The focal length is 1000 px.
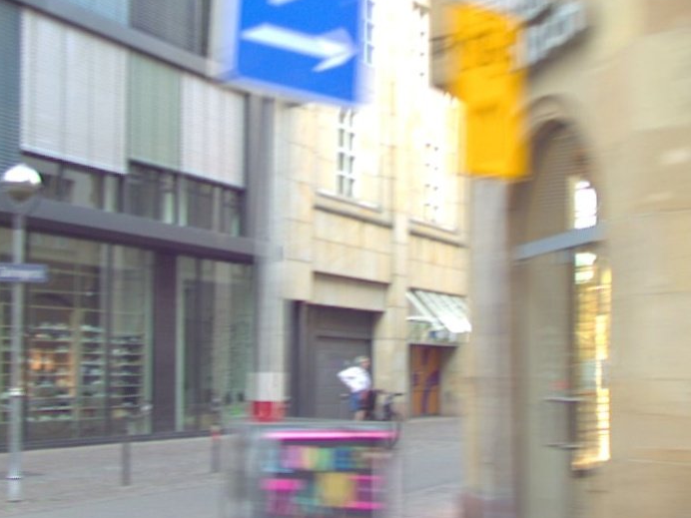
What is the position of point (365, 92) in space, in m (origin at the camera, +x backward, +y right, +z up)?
(-3.70, 0.07, 0.59)

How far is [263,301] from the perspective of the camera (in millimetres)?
22624

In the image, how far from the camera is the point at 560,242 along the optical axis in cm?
700

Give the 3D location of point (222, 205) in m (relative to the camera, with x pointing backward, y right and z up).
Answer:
(-23.40, -2.94, 1.21)

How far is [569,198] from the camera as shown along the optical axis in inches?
306

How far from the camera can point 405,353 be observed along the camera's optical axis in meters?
28.9

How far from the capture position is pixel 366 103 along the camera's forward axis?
12.2 ft

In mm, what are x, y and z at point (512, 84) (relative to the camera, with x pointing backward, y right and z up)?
(-3868, 617, 629)

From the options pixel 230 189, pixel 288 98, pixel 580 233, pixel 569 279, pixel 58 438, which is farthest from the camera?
pixel 230 189

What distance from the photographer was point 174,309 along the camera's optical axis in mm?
20017

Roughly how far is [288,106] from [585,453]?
16.2ft

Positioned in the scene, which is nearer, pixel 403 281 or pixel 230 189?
pixel 230 189

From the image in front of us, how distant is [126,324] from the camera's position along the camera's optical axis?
65.3ft

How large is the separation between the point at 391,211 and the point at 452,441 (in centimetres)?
805

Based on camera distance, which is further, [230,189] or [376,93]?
[230,189]

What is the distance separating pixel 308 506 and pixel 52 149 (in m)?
9.27

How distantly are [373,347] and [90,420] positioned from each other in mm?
10654

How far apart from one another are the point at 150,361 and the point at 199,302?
13.7 feet

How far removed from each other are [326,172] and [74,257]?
371 inches

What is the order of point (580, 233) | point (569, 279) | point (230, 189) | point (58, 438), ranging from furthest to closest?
point (230, 189) → point (58, 438) → point (569, 279) → point (580, 233)

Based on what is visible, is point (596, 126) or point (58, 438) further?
point (58, 438)

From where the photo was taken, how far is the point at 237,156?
22.1 meters

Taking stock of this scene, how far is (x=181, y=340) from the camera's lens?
20774 mm
